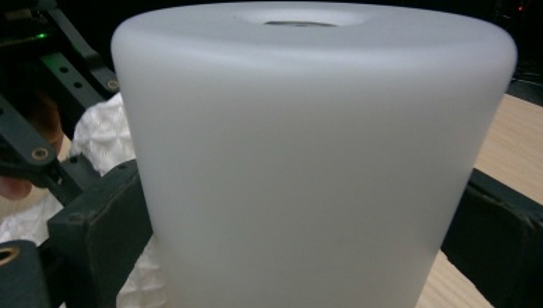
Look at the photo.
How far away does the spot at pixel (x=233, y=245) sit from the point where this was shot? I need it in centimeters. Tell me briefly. The range from the camera to the spot at pixel (x=233, y=245) is 5.1 cm.
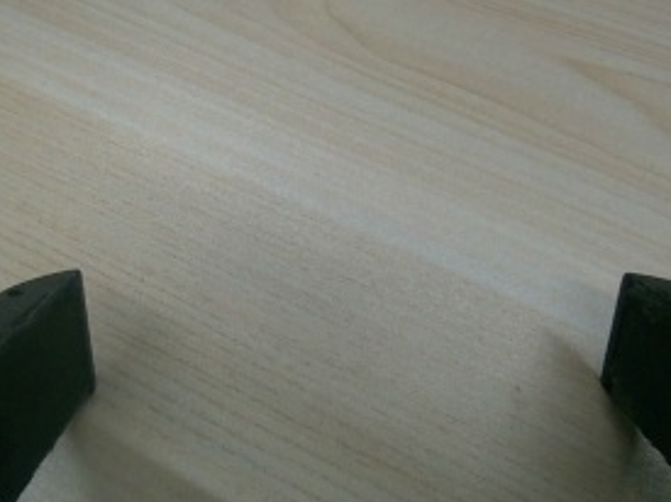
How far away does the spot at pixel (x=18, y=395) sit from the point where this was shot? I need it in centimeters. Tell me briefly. The range from the camera to the spot at pixel (x=18, y=395) is 6.6 cm.
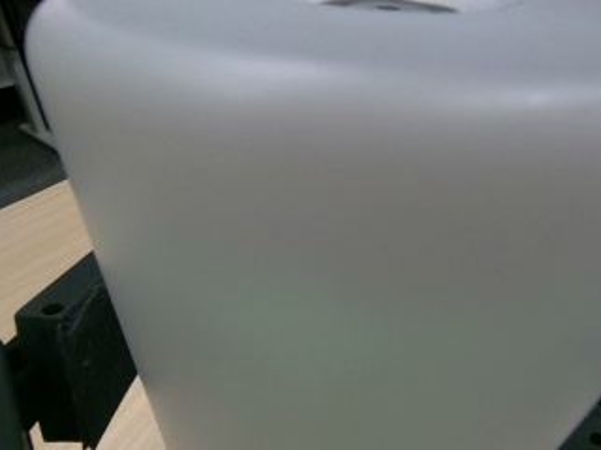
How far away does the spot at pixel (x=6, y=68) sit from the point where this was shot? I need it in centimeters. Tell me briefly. The range from the camera to the spot at pixel (x=6, y=68) is 173.2 cm.
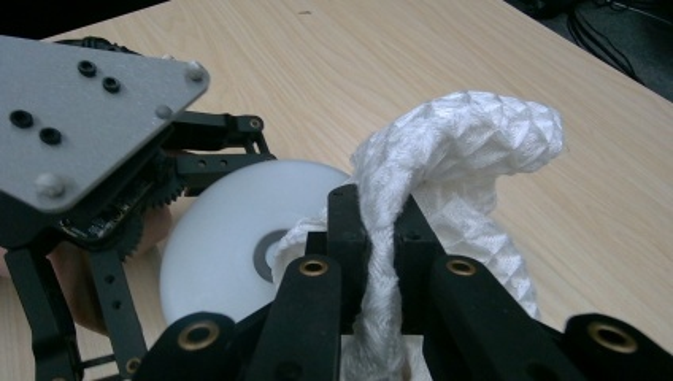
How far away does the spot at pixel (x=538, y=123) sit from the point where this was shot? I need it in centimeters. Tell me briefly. The range from the camera to the spot at pixel (x=538, y=123) is 10.5 cm.
